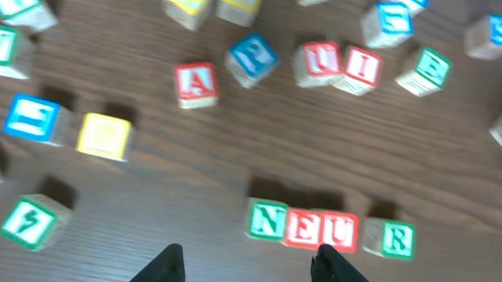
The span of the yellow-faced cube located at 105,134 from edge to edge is 1.4 inches.
